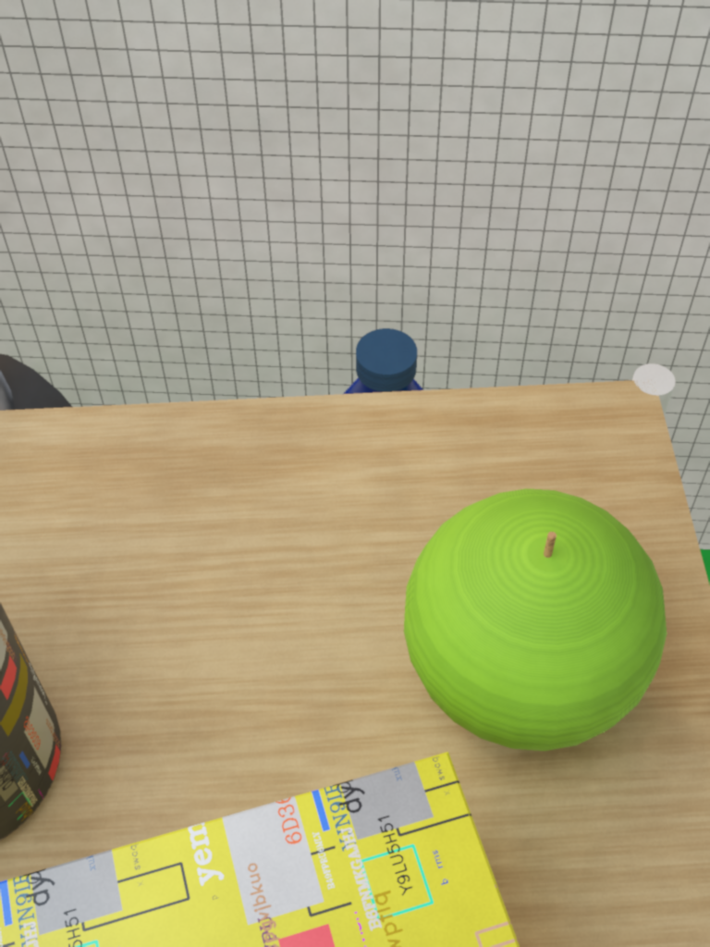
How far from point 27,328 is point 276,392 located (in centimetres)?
24.3

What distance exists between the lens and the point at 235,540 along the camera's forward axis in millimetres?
442

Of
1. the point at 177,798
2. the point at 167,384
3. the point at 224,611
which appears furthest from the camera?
the point at 167,384

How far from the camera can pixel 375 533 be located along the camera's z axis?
44.3cm

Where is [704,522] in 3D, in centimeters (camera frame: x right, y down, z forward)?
(38.4, 5.4, 130.8)

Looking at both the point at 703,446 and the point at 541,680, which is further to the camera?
the point at 703,446

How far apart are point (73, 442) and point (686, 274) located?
2.251ft

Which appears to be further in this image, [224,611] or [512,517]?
[224,611]

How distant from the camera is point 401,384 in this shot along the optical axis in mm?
577

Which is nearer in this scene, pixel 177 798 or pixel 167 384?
pixel 177 798

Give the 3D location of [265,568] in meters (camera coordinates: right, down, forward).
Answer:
(-0.033, 0.035, 0.434)

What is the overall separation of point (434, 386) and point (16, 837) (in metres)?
0.82

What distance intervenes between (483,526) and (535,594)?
2.9 cm

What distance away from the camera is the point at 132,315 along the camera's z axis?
109.1 centimetres

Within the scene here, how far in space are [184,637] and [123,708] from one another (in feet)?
0.11

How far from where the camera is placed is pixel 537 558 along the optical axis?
347 mm

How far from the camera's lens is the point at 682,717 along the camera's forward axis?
399 millimetres

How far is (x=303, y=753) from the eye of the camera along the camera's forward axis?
0.39m

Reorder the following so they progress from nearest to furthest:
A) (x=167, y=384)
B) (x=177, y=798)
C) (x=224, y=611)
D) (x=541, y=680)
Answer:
(x=541, y=680) → (x=177, y=798) → (x=224, y=611) → (x=167, y=384)

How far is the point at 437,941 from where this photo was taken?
292mm

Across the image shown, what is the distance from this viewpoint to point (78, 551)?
43.9 cm

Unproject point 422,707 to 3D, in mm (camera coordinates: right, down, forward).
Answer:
(23, 79, 402)

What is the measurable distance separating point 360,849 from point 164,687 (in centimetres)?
12.3
